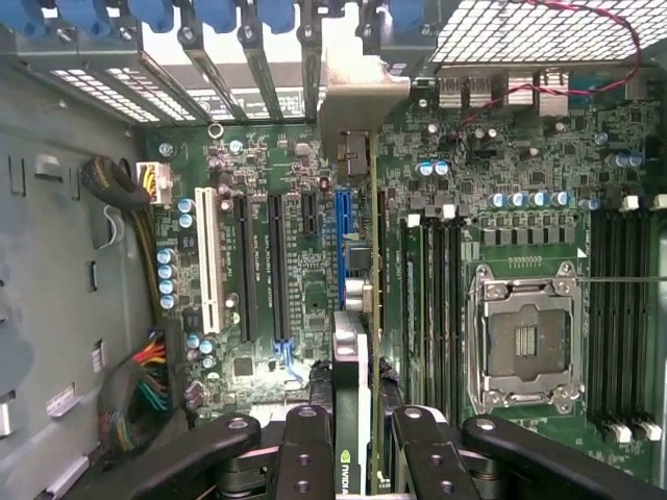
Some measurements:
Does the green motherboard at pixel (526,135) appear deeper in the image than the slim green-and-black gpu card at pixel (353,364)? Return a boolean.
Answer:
true
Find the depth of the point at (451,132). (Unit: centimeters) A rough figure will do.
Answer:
25
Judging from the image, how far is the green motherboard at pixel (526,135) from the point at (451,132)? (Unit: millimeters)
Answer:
49
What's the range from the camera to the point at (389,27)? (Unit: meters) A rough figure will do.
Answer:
0.14
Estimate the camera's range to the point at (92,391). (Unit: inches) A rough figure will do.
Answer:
7
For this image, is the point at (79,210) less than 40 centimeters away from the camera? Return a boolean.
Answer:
true
